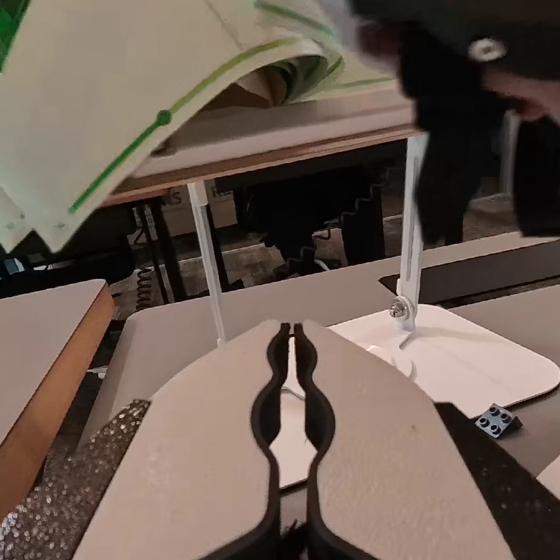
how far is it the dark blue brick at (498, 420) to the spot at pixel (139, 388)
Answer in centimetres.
Looks like 25 centimeters.
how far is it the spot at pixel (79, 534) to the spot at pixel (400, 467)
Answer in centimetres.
Looks like 5 centimeters.
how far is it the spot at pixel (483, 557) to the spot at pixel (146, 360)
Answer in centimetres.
Looks like 38 centimeters.
